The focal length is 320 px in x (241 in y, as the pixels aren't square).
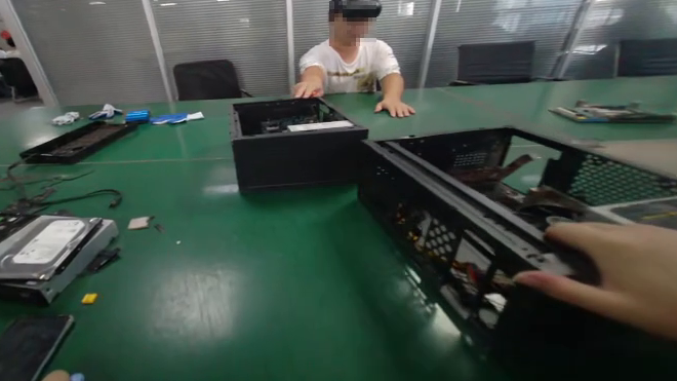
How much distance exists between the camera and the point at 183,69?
205.8 cm

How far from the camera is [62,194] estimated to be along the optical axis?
0.635 meters

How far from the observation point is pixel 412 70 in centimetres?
274.7

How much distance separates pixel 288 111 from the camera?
2.983 feet

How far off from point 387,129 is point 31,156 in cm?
154.7

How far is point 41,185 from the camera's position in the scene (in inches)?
26.00

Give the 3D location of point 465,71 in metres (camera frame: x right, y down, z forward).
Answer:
(0.897, -1.142, 2.451)

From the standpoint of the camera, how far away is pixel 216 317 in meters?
0.417

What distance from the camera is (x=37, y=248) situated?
402 millimetres

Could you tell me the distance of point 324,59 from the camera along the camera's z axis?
1.351 meters

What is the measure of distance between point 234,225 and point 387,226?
264 millimetres

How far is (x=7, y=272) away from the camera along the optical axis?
0.368 meters

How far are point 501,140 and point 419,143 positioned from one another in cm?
17.2

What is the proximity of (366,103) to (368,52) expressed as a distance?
1.057 feet

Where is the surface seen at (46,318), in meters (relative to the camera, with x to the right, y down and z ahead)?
(-0.365, 0.219, 0.368)

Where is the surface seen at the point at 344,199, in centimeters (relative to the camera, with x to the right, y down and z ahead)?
(0.7, 2.1, 66.6)

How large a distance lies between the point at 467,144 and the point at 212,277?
0.544 meters

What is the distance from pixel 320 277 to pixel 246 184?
297mm
